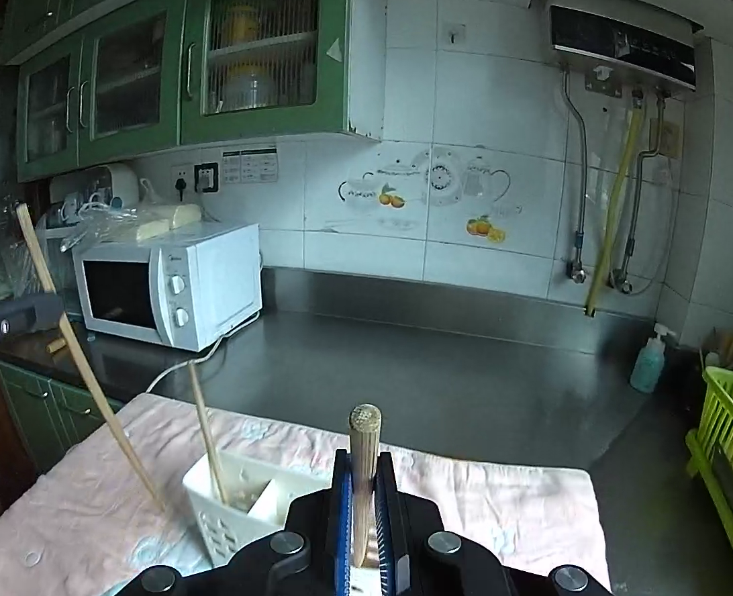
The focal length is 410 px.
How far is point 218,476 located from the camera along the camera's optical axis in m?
0.35

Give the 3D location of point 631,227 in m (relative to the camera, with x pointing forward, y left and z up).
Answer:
(0.863, -0.651, 0.199)

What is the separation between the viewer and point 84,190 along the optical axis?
105.4 centimetres

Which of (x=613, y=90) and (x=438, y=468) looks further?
(x=613, y=90)

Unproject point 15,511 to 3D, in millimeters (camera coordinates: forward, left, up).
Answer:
(365, 500, -276)

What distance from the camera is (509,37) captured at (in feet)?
2.73

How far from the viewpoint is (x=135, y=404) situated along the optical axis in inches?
25.93

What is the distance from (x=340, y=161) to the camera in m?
1.04

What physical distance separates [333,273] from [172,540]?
2.698 ft

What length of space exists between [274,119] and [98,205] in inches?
21.04

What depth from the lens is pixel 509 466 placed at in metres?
0.55

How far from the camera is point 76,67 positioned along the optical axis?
77.4cm

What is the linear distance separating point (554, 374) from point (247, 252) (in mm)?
805

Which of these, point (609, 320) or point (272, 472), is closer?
point (272, 472)

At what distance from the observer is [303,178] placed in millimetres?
1076

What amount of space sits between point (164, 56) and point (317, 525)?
97.8 cm

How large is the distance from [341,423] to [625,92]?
3.344ft

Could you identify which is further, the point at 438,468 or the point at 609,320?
the point at 609,320

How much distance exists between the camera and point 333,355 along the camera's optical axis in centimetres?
90.8

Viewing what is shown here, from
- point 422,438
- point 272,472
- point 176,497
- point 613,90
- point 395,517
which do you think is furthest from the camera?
point 613,90

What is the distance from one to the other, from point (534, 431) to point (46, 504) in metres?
0.80

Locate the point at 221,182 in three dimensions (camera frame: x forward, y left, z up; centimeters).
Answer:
(113.1, 41.8, 34.8)

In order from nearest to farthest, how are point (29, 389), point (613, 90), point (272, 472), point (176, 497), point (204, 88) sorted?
point (272, 472), point (176, 497), point (204, 88), point (613, 90), point (29, 389)
